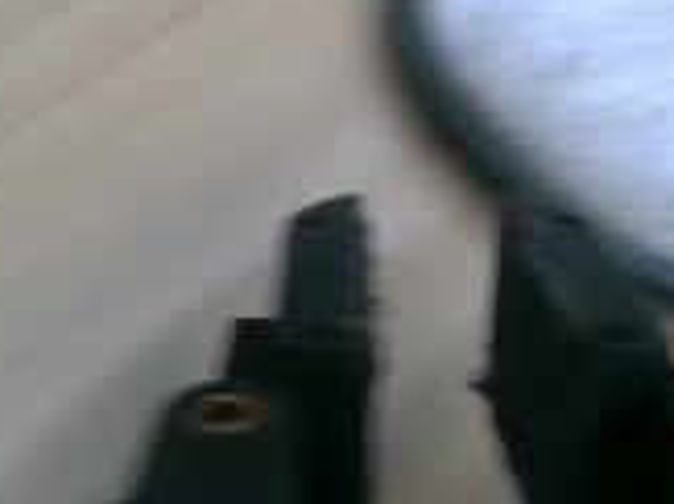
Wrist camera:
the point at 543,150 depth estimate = 144 mm
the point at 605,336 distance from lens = 76 mm
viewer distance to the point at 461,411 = 135 mm
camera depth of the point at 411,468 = 131 mm
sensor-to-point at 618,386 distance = 75 mm
